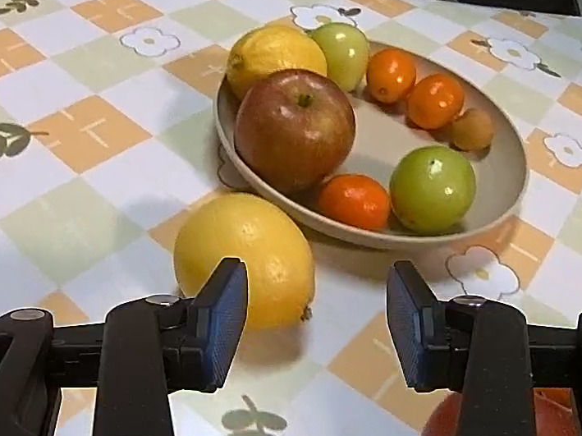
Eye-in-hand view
Is it true or false that the lemon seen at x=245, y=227 lies on the side of the green apple seen at x=433, y=183 opposite the right?

True.

If you covered the half of the photo that doesn't show the green apple seen at x=433, y=183, which half would stay visible, right or left?

Right.

After a vertical flip (top swapped with bottom), which half of the image would the part of the beige plate seen at x=387, y=139 be in, left or right?

Right.

Suppose another picture is butted against this photo's right edge. Is the beige plate seen at x=387, y=139 nearer that shared border than the opposite edge?

Yes.

